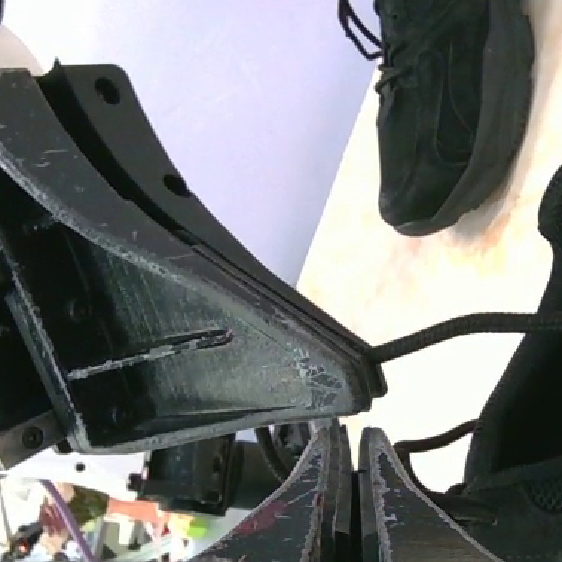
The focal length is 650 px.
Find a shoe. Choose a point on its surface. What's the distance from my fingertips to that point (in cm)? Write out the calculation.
Where the fingertips would meet: pixel (354, 440), depth: about 14.9 cm
Shoe: pixel (452, 45), depth: about 37.2 cm
Ahead = object depth - fingertip depth = 37.2 - 14.9 = 22.3 cm
Right of the fingertips: about 5.1 cm
Down from the fingertips: about -19.8 cm
Total distance = sqrt(ahead^2 + right^2 + down^2) = sqrt(22.3^2 + 5.1^2 + (-19.8)^2) = 30.3 cm
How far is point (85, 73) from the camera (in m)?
0.173
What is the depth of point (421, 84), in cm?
37.6
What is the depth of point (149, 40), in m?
0.659
